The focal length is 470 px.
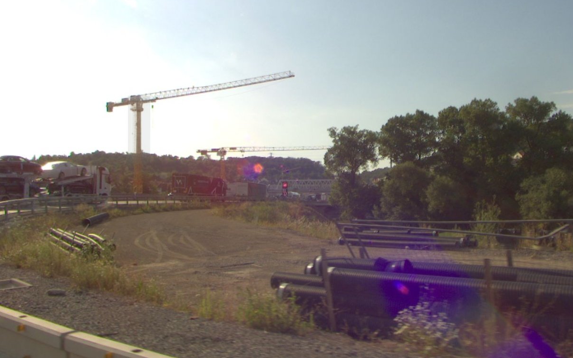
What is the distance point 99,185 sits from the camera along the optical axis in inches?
1978

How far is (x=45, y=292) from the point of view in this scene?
8.39 metres

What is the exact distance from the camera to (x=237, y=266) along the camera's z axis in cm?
1485

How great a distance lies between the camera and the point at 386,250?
1916cm

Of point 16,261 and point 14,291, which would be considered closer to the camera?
point 14,291

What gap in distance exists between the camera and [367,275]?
6.12 metres

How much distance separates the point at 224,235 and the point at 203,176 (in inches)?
2012

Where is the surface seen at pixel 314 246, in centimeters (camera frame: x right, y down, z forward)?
(138, 320, 2299)

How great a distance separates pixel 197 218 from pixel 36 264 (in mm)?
24879

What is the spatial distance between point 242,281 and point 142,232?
51.0 ft

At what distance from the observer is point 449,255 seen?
54.9 ft

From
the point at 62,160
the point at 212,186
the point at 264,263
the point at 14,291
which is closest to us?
the point at 14,291

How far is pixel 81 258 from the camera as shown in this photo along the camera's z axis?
1077 centimetres

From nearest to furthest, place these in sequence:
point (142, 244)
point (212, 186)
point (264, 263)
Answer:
point (264, 263) < point (142, 244) < point (212, 186)

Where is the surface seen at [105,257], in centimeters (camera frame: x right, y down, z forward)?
(-362, 152, 961)

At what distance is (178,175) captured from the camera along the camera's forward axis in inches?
2791

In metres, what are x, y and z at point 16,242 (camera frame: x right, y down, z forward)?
(-7.96, 1.82, 14.36)

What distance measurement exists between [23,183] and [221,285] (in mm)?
35246

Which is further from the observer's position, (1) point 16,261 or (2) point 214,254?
(2) point 214,254

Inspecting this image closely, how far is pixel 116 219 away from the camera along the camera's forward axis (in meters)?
34.2

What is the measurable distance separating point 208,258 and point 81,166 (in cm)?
3499

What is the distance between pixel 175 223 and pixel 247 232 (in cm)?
662

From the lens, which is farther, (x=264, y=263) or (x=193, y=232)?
(x=193, y=232)
